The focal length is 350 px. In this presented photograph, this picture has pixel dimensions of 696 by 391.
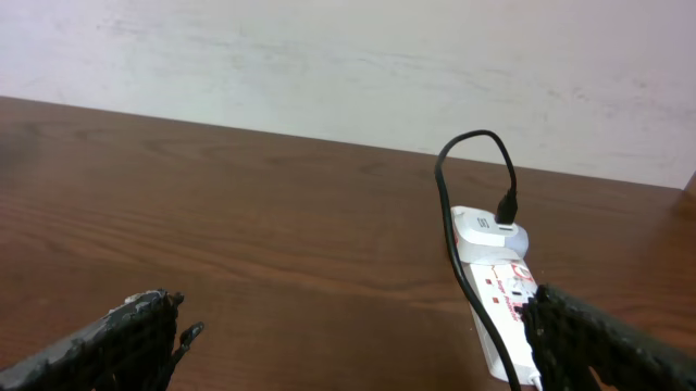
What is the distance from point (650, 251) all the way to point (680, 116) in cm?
28.4

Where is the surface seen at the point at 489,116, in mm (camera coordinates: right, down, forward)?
(241, -128, 584)

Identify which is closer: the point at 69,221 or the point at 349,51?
the point at 69,221

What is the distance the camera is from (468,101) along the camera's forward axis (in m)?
0.574

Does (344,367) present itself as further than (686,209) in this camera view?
No

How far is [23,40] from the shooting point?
577mm

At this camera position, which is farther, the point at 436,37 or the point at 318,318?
the point at 436,37

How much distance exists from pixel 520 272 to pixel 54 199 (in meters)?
0.512

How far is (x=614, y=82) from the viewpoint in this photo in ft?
1.775

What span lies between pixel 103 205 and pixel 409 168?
0.408 m

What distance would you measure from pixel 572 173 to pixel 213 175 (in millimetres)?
599

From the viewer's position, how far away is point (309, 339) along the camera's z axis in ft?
0.909

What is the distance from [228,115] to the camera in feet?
2.024

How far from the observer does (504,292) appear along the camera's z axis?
1.023 ft

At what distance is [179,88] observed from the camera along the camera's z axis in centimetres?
59.8

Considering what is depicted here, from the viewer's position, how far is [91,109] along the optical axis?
64.4 centimetres

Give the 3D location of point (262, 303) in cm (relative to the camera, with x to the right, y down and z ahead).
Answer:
(-7.0, 9.4, 30.2)

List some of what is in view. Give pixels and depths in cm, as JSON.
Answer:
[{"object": "socket", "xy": [502, 288], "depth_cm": 31.6}]
